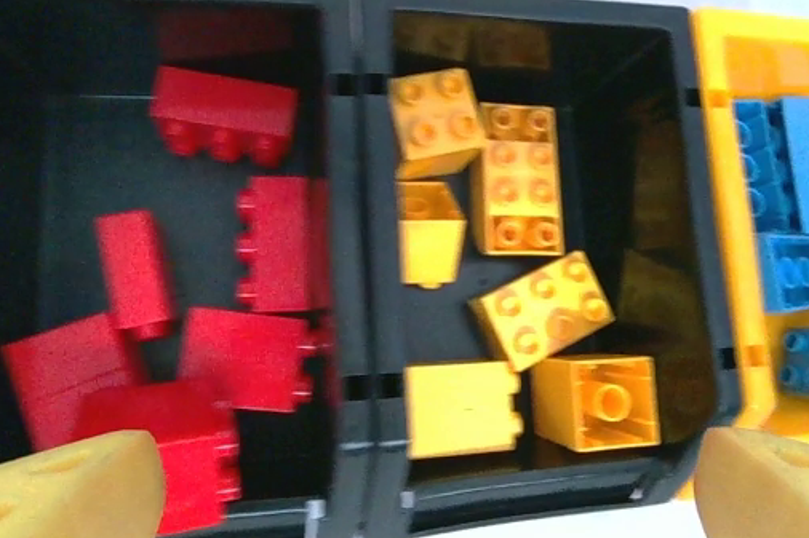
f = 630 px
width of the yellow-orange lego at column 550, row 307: 3.2cm
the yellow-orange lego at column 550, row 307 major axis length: 5.0cm
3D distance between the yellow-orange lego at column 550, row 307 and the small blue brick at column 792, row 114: 14.7cm
